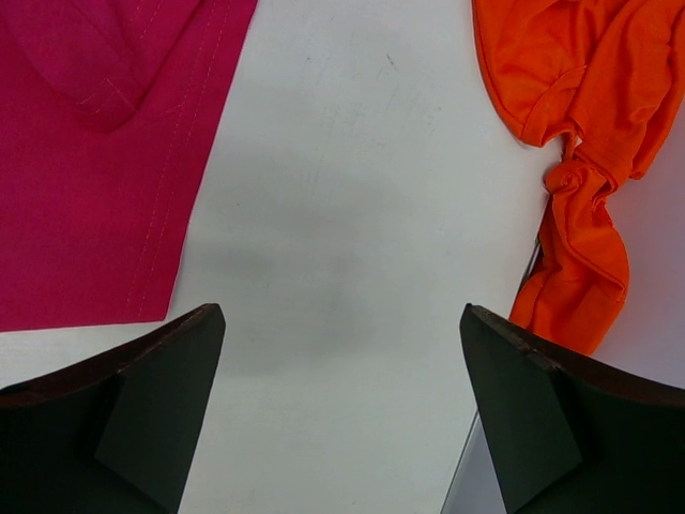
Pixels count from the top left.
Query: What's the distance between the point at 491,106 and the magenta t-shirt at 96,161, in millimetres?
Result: 250mm
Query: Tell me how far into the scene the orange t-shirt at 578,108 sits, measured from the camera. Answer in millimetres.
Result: 319mm
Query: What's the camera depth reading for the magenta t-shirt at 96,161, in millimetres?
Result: 192mm
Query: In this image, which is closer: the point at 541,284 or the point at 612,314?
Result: the point at 612,314
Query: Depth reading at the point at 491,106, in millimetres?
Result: 295mm
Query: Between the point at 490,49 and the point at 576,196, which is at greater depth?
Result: the point at 576,196
